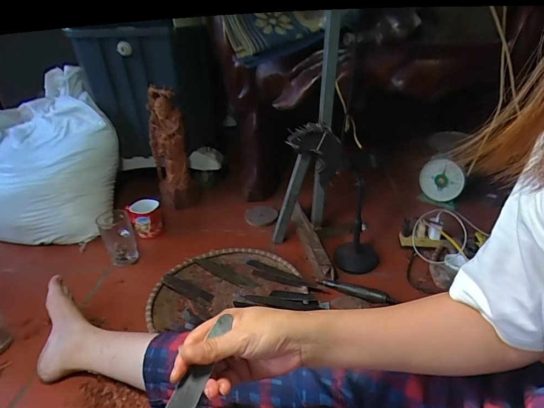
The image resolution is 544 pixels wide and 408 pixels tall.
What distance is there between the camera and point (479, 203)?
104.5 cm

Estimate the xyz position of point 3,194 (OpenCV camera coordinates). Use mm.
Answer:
(-695, -23, 960)

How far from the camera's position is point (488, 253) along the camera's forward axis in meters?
0.32

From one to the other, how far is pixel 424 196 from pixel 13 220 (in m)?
1.18

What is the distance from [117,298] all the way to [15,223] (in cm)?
39.4

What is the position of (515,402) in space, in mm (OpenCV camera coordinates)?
(256, 209, 368)

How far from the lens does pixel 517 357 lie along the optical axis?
34.3 centimetres

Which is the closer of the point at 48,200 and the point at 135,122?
the point at 48,200

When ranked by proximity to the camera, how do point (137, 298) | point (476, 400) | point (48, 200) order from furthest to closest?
point (48, 200) → point (137, 298) → point (476, 400)

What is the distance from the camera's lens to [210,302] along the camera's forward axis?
80.7cm

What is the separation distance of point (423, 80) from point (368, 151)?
8.86 inches

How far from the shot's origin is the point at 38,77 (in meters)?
1.29

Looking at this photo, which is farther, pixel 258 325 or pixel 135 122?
pixel 135 122

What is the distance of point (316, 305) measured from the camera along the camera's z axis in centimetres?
76.6

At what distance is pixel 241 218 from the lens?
1083mm

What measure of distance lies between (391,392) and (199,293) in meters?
0.52

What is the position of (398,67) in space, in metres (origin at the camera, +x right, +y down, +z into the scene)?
(0.325, -0.348, 0.906)

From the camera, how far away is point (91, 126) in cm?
108.8

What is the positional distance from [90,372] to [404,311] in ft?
1.87

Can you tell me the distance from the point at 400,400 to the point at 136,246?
2.535 feet

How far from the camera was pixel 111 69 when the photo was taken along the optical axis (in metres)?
1.10

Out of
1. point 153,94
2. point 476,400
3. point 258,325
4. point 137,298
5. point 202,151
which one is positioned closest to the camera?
point 258,325

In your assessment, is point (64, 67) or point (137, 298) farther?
point (64, 67)
